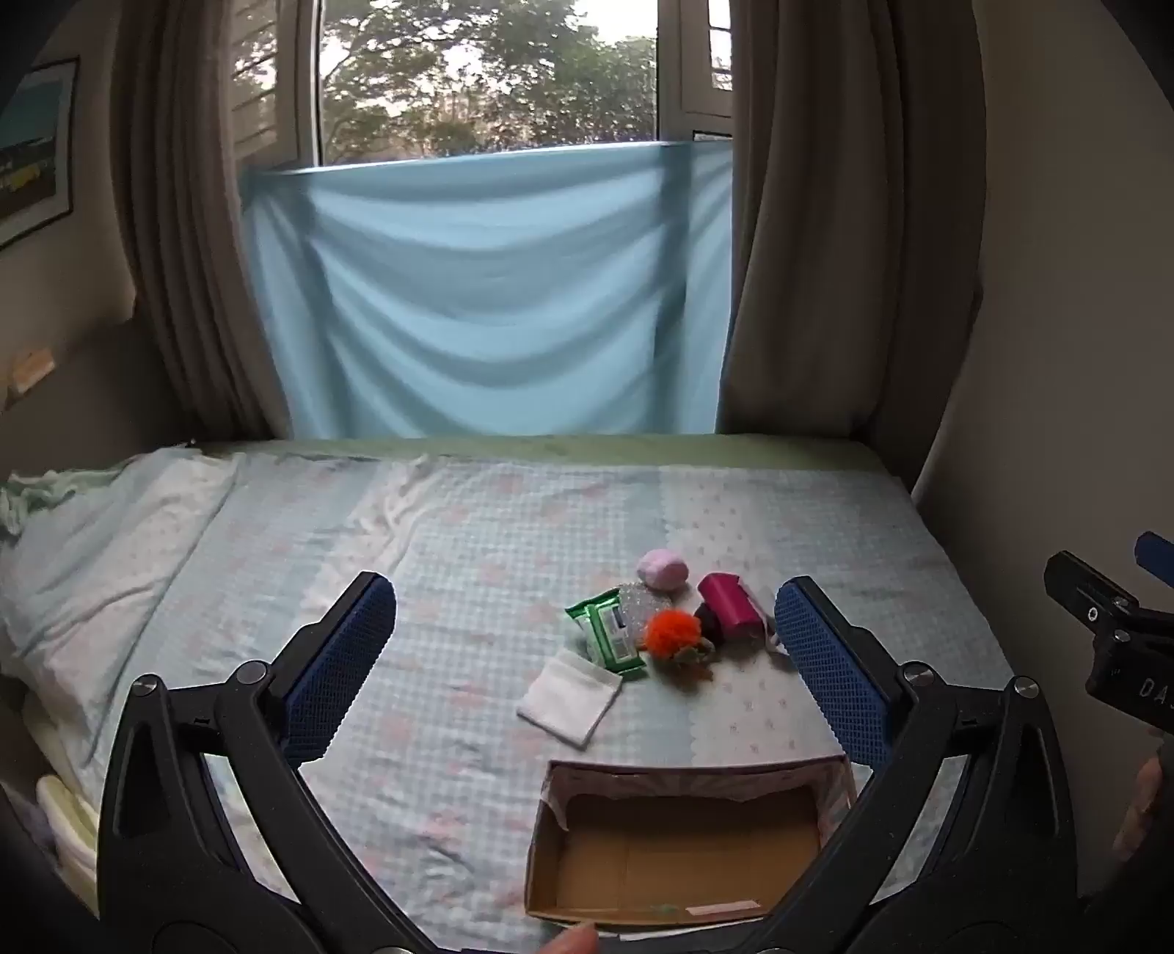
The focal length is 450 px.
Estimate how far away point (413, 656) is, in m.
0.55
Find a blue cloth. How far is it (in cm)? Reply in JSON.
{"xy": [540, 289], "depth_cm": 101.8}
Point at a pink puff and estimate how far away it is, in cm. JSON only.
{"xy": [662, 571], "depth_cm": 62.0}
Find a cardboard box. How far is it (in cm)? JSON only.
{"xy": [682, 829], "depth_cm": 35.9}
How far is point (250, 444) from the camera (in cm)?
97.6
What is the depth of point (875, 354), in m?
0.81
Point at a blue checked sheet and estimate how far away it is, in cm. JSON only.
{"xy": [515, 551], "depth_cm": 71.7}
